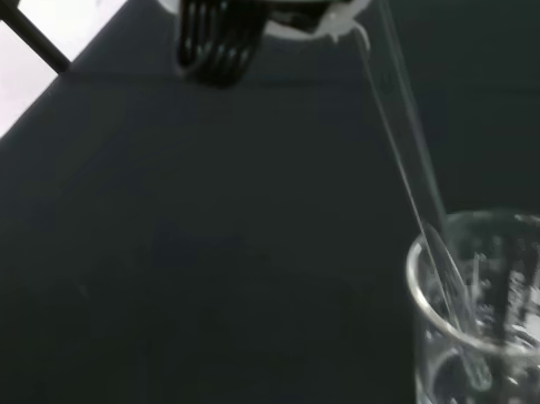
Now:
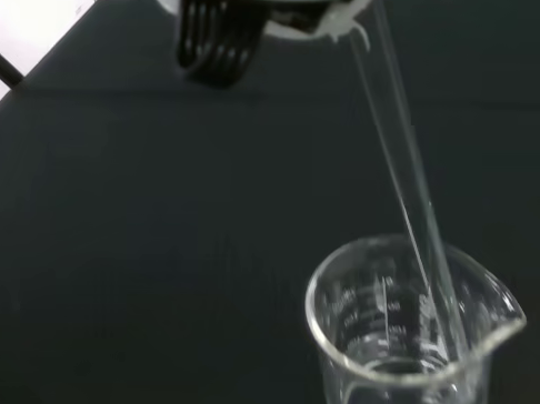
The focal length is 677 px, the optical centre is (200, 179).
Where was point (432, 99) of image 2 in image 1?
[493, 84]
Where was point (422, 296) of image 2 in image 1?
[515, 274]
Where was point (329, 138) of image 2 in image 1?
[388, 122]
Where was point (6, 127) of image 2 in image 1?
[57, 111]
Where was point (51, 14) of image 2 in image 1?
[72, 7]
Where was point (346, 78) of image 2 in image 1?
[401, 63]
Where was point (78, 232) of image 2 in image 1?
[138, 214]
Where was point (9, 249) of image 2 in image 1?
[69, 229]
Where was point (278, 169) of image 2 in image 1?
[338, 152]
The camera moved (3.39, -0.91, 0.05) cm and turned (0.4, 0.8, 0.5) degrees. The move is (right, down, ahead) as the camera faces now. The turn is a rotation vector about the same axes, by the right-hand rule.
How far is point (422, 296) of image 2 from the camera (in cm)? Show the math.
In image 1: (515, 274)
Lens distortion: small
Corrected for the turn = (515, 274) rotated by (-0.4, -0.8, -0.5) degrees = (505, 276)
Disparity in x = 505 − 422 = 83 px
Pixels from centre = 505 − 200 = 305 px
Depth = (focal length × move right − pixels from centre × move ahead) / disparity = (677 × 3.39 − 305 × 0.05) / 83 = (2295.03 − 15.25) / 83 = 2279.78 / 83 = 27.5 cm
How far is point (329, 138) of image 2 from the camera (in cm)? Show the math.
In image 1: (388, 122)
Lens distortion: small
Corrected for the turn = (388, 122) rotated by (-0.4, -0.8, -0.5) degrees = (377, 125)
Disparity in x = 377 − 329 = 48 px
Pixels from centre = 377 − 200 = 177 px
Depth = (focal length × move right − pixels from centre × move ahead) / disparity = (677 × 3.39 − 177 × 0.05) / 48 = (2295.03 − 8.85) / 48 = 2286.18 / 48 = 47.6 cm
